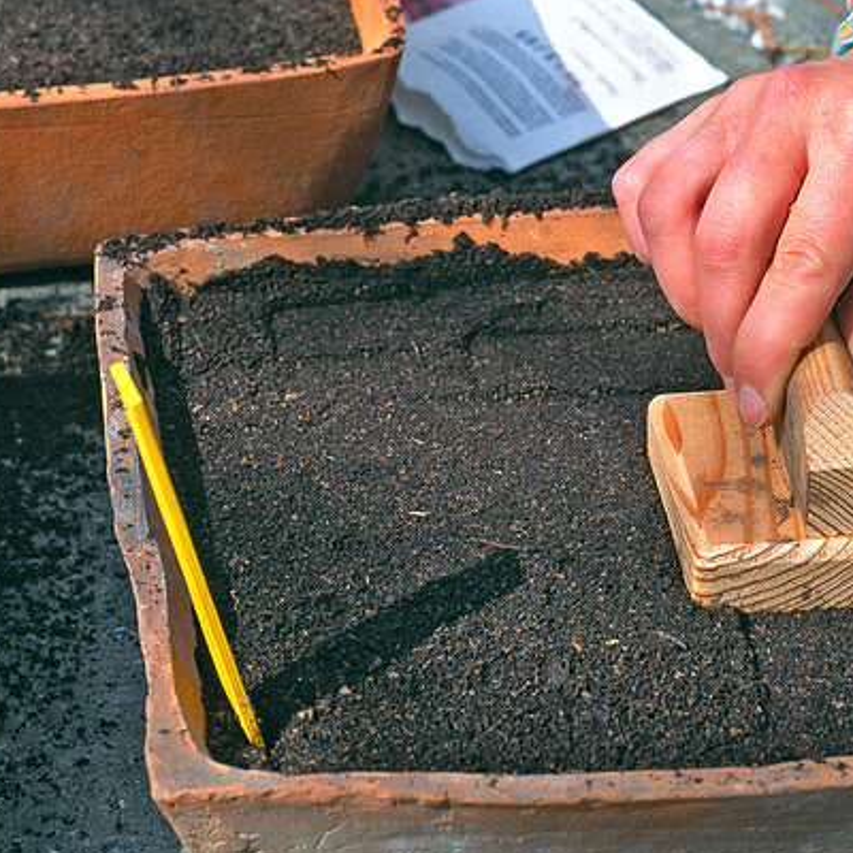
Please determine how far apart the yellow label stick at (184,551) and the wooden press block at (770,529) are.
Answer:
Estimated: 17.1 centimetres.
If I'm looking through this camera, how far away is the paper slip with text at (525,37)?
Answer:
The depth is 109.7 centimetres.
